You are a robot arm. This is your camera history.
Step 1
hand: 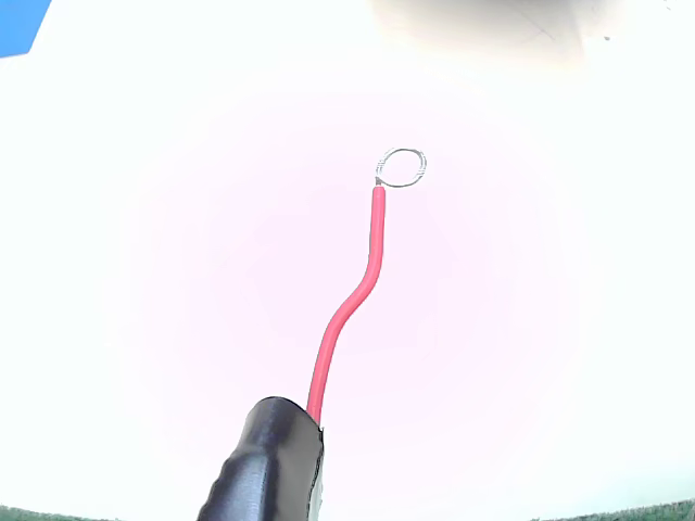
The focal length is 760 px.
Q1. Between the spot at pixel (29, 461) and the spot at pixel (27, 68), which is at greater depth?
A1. the spot at pixel (27, 68)

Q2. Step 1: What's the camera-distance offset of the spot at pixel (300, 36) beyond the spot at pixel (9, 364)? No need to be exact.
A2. around 56 mm

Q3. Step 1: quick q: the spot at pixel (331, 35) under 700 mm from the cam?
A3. yes

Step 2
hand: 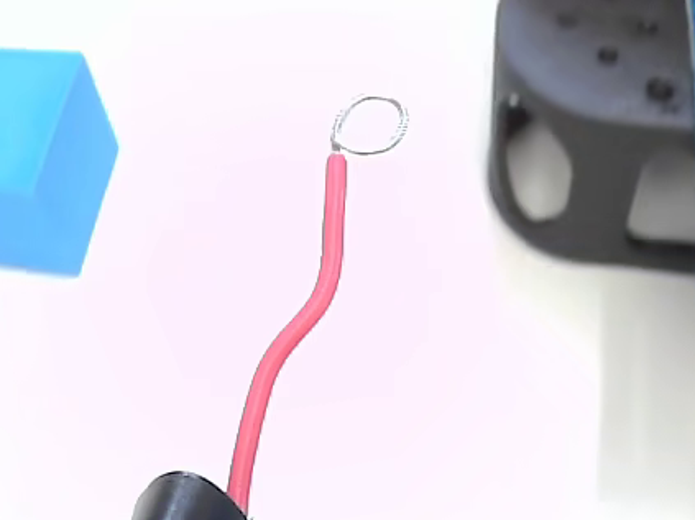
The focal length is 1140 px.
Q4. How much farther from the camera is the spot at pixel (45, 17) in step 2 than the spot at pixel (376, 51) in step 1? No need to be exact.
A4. 100 mm

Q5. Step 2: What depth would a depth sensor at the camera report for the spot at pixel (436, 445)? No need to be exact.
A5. around 306 mm

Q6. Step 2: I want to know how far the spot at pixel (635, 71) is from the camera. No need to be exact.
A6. around 281 mm

